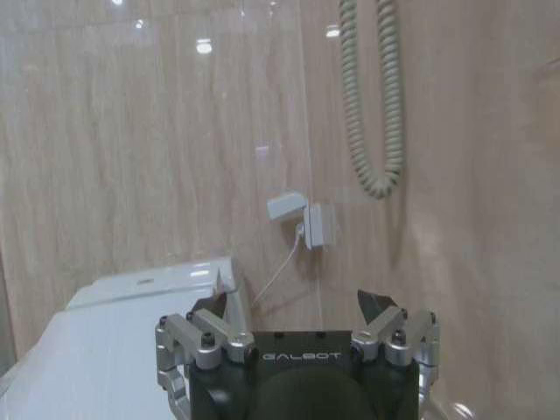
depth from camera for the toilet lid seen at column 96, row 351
roughly 54.7 centimeters
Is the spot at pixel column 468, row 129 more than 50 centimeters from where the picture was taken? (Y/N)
N
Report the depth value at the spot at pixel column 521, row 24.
roughly 16.1 centimeters
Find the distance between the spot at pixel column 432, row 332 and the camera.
roughly 15.4 centimeters
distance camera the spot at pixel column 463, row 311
roughly 22.6 centimeters
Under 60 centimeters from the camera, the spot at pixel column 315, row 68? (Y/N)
N
